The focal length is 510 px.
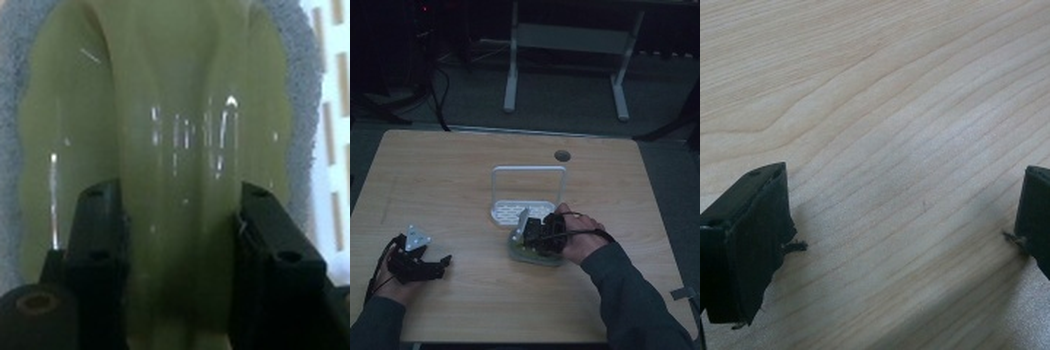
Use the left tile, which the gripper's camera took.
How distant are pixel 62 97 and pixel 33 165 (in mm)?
15

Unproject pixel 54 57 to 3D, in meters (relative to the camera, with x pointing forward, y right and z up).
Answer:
(0.094, -0.022, 0.022)

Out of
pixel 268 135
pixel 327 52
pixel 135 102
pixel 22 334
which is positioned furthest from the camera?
pixel 327 52

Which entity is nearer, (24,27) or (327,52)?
(24,27)

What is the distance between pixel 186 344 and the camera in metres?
0.090

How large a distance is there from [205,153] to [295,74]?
1.94 inches

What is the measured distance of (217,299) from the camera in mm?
90

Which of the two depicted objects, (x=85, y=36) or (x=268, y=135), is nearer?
(x=85, y=36)

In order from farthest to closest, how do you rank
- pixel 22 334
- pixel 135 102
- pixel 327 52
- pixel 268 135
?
pixel 327 52, pixel 268 135, pixel 135 102, pixel 22 334

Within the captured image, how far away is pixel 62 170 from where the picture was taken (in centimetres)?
9.7

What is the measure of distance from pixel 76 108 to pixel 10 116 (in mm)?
18

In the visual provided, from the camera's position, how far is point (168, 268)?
88mm

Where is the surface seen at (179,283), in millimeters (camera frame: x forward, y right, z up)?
(89, 1, -19)

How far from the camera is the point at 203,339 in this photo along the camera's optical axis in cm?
9.0

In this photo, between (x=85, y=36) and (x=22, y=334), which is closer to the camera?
(x=22, y=334)

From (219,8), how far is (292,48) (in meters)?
0.037

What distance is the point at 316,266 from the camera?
3.05 inches

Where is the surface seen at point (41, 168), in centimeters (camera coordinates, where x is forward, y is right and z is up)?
(9.9, -2.7, 0.1)

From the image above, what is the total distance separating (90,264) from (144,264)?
16 millimetres

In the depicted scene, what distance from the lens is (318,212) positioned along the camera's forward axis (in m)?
0.187

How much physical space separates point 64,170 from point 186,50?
0.104 feet

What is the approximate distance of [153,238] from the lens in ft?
0.288

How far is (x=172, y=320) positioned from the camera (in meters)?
0.089
